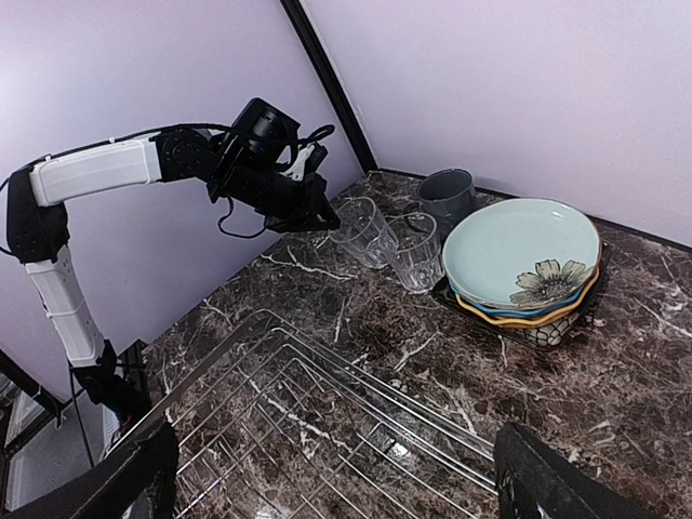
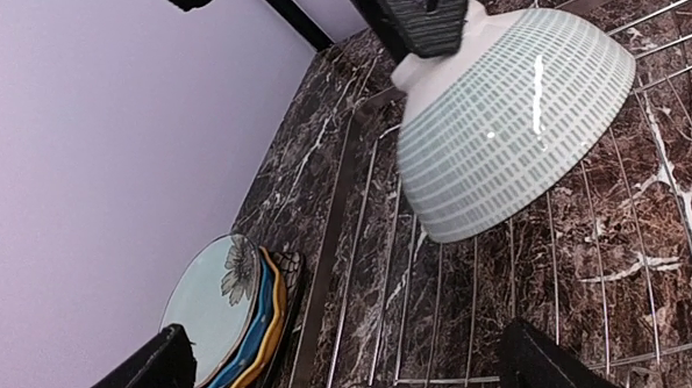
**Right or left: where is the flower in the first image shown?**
Right.

